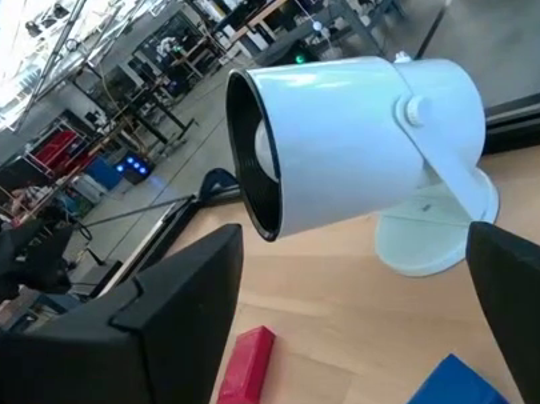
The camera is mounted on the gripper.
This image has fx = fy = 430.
Prompt: In the image from the wrist camera, what shift lines the gripper up on the blue block at x=456, y=390? Answer in a sentence.
Response: Depth aside, aligning with the blue block at x=456, y=390 needs a move of 5.9 centimeters right and 12.7 centimeters down.

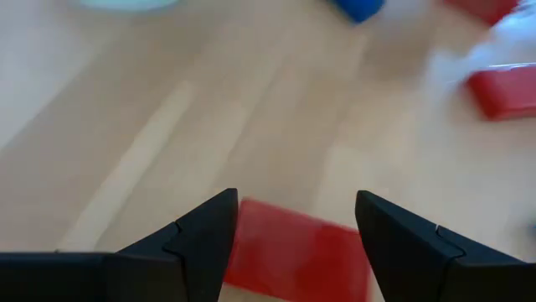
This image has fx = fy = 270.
Prompt: In the image from the wrist camera, what shift lines the gripper up on the small blue block at x=360, y=12? Answer in a sentence.
Response: Depth aside, aligning with the small blue block at x=360, y=12 needs a move of 5.3 centimeters right and 8.4 centimeters up.

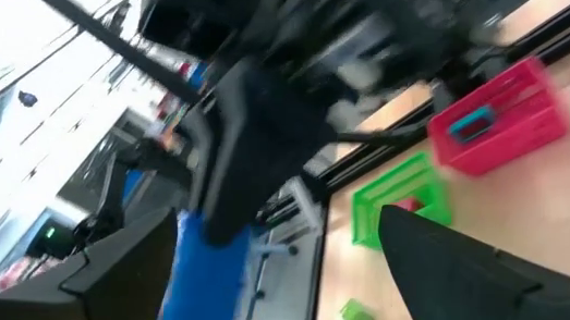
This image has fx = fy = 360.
Prompt: In the image from the wrist camera, what shift lines the gripper up on the blue block at x=198, y=309? Answer in a sentence.
Response: Depth aside, aligning with the blue block at x=198, y=309 needs a move of 3.2 centimeters left and 5.4 centimeters down.

